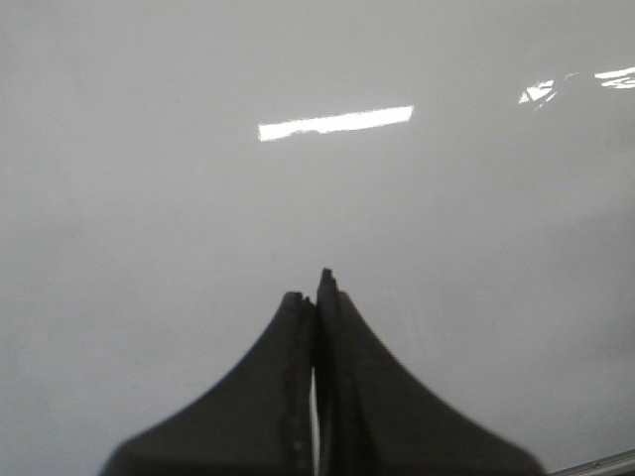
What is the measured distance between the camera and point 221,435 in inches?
2.39

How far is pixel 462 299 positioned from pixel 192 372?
0.21 metres

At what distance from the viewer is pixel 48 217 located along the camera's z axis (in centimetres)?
32.8

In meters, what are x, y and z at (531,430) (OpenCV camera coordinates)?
(0.174, 0.175, 0.400)

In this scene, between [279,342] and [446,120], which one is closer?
[279,342]

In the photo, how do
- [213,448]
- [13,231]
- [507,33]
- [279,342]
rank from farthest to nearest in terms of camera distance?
[507,33], [13,231], [279,342], [213,448]

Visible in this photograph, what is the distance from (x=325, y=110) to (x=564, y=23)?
0.19 meters

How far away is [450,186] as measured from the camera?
0.37 metres

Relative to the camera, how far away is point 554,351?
1.287 ft

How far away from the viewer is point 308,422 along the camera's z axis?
7.4cm

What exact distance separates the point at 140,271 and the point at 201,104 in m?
0.12

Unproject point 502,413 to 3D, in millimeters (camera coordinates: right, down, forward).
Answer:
(148, 158, 394)

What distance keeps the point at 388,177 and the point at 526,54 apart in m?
0.14

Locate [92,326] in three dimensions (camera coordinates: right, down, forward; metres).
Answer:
(-0.155, 0.076, 0.337)

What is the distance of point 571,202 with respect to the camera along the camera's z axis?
1.256ft

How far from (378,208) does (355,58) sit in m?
0.11

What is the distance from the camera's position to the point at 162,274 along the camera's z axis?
343mm

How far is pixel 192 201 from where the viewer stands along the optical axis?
34.3cm

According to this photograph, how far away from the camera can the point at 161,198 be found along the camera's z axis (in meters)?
0.34

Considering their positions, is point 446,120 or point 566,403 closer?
point 446,120

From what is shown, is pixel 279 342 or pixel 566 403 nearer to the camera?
pixel 279 342

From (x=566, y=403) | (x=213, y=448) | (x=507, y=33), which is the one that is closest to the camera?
(x=213, y=448)

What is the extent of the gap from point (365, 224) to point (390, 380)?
0.29 metres
